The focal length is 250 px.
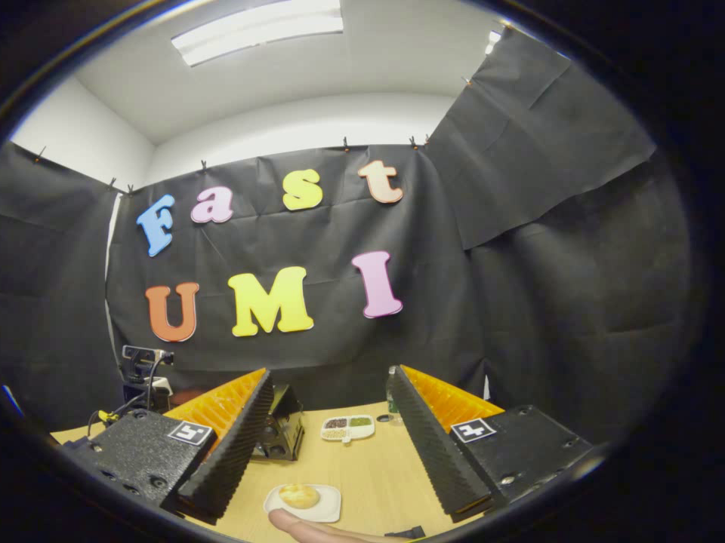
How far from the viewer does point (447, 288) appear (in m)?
1.02

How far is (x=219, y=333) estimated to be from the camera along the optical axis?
87.9 centimetres

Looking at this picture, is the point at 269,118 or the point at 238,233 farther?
the point at 269,118

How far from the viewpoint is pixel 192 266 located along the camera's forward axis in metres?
0.93

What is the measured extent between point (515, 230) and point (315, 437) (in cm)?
99.7

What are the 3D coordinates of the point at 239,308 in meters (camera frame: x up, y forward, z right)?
(-0.183, 0.934, -0.523)

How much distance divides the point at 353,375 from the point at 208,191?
1262 millimetres

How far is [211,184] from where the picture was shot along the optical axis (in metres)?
1.06

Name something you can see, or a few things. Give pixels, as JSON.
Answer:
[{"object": "worktop", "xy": [373, 467]}, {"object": "bun", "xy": [299, 496]}]

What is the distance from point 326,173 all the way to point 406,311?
886 mm

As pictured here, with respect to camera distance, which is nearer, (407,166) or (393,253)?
(393,253)

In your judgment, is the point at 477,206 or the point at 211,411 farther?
the point at 477,206

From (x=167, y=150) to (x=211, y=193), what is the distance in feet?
4.07

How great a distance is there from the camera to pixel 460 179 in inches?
40.16

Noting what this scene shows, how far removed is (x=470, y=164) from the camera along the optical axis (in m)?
0.91

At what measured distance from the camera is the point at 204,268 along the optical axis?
946mm

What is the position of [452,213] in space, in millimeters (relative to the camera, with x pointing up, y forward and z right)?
(329, 1140, 464)

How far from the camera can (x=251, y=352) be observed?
0.88 m
